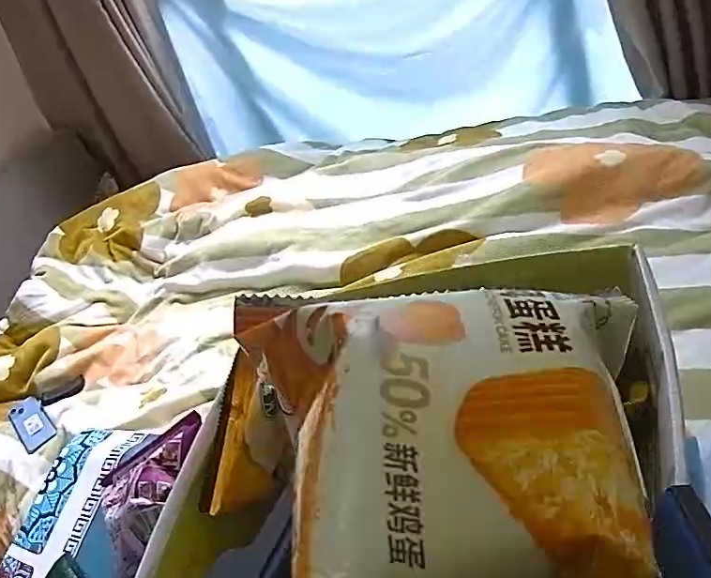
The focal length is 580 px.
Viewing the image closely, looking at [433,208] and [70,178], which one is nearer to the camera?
[433,208]

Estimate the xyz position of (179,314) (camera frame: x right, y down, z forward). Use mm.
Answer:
(-346, 44, 1094)

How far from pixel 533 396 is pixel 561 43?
1.393 metres

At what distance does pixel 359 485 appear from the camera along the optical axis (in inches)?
3.46

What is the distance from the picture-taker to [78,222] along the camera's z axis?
137.3 centimetres

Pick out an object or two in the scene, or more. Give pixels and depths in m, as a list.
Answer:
- cake packet (475,513): 0.082 m

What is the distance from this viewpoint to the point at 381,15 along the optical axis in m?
1.362

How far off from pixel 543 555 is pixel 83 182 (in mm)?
1862

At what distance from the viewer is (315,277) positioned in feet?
3.203

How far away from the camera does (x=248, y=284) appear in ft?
3.523

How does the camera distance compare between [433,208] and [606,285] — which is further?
[433,208]

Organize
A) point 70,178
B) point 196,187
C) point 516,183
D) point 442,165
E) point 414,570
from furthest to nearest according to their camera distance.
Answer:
point 70,178 > point 196,187 > point 442,165 > point 516,183 > point 414,570

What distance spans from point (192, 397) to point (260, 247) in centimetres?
33.8

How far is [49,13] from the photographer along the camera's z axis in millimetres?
1426

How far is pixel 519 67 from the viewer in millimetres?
1327

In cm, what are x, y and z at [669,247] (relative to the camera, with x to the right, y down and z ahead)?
(41.3, -6.4, 69.0)

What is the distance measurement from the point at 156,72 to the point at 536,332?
164.9 cm

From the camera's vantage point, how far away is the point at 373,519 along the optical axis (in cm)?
8.4
